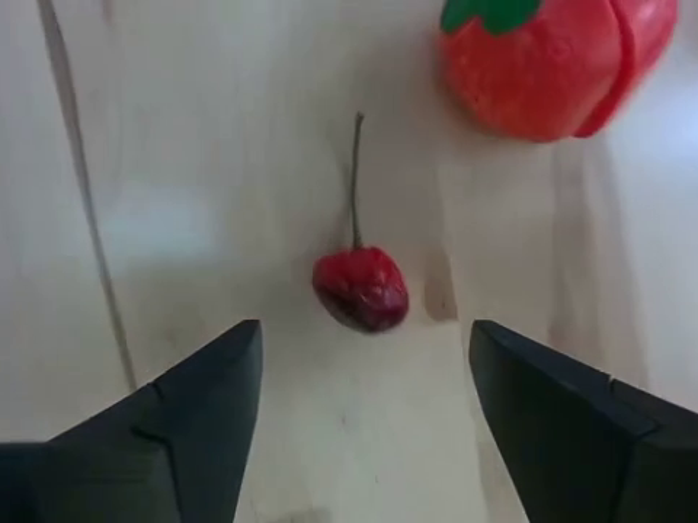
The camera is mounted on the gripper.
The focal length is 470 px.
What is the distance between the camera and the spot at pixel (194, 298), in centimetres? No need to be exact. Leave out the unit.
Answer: 12
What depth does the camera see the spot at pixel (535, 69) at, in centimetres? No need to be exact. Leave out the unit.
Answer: 9
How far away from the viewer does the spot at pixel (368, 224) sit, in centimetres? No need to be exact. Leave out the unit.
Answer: 12
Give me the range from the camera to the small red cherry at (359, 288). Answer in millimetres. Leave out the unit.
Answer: 110
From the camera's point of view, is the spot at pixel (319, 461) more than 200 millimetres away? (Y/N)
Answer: N
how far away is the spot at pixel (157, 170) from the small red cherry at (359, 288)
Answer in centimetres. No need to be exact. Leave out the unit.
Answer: 6
